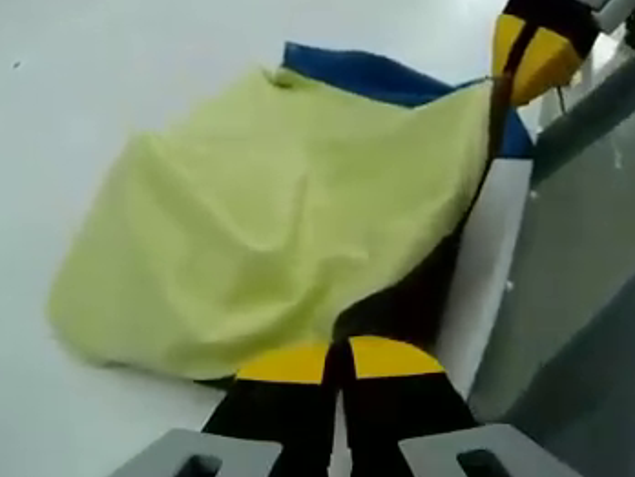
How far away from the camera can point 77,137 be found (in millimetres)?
299

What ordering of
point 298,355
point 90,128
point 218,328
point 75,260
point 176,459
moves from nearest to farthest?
point 176,459
point 298,355
point 218,328
point 75,260
point 90,128

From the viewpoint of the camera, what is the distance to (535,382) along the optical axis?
18.8 centimetres

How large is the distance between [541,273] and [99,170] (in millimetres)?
344

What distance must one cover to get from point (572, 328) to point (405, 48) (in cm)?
33.9

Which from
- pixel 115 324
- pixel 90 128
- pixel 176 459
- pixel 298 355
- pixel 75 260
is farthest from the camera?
pixel 90 128

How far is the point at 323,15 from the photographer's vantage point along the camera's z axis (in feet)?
1.384

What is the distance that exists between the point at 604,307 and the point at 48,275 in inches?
14.11

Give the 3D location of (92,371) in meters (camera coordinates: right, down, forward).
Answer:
(-0.137, 0.088, 0.200)

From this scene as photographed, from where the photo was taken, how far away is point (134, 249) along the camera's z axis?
0.580 ft

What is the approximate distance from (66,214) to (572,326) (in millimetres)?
355

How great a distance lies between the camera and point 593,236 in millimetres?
214

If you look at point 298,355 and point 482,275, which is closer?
point 298,355

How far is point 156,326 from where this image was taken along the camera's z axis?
165 mm

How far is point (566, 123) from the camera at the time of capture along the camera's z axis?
0.952 ft

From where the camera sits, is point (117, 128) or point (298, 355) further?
point (117, 128)

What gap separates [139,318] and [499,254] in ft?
0.747

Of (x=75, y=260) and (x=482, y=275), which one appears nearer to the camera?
(x=75, y=260)

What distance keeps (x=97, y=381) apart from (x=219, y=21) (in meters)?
0.410

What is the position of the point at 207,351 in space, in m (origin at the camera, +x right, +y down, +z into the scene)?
(-0.047, 0.050, 0.157)

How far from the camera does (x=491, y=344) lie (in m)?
0.218

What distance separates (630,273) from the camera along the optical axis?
6.71 inches

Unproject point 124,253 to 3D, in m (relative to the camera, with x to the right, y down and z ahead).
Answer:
(-0.097, 0.011, 0.179)
